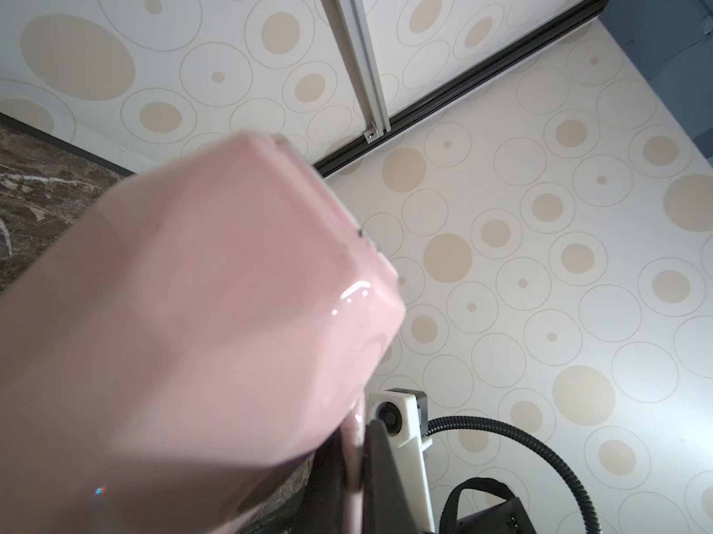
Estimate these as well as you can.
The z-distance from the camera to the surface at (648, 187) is 60 cm.
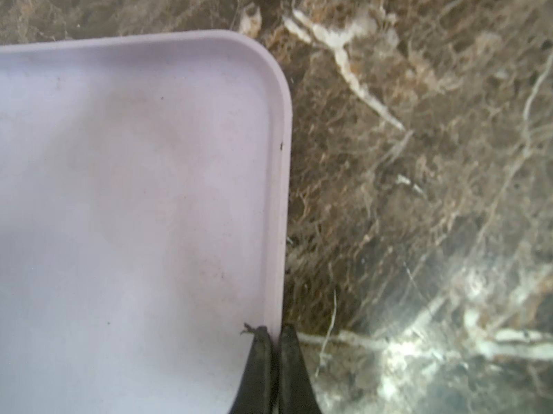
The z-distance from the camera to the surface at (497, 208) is 9 cm.
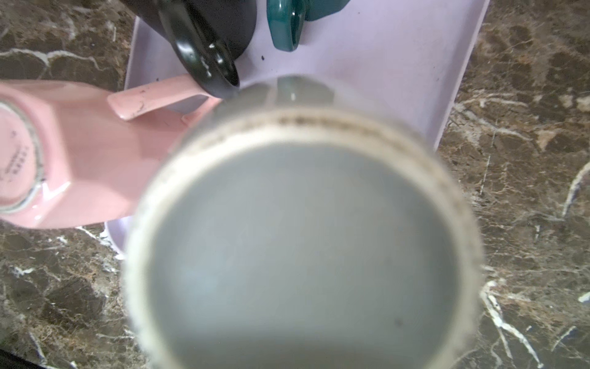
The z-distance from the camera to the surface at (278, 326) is 7 cm.
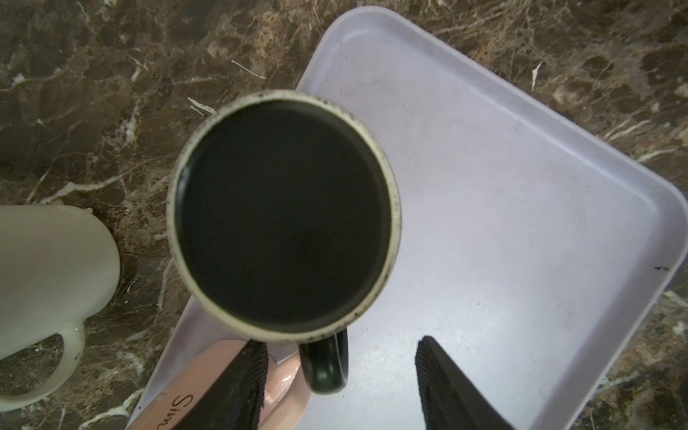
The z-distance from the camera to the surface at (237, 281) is 8 cm.
